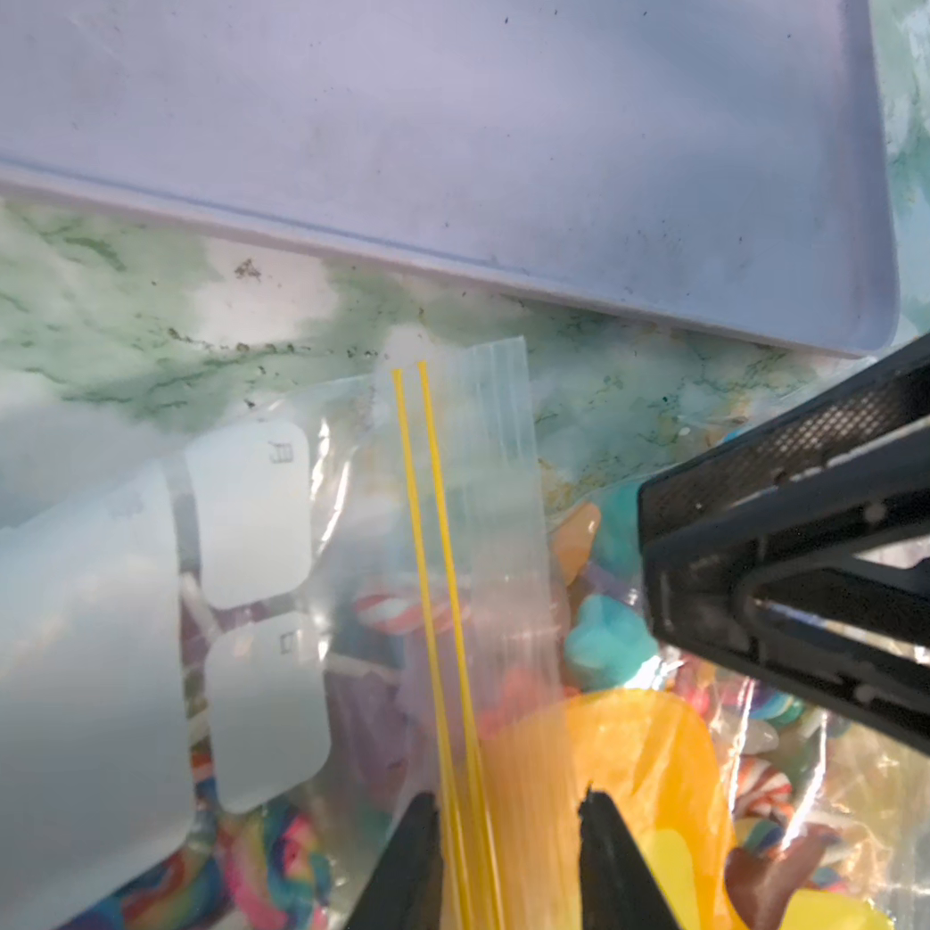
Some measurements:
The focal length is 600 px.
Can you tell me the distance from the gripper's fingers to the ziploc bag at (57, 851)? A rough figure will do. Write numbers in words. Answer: Sixty-two millimetres
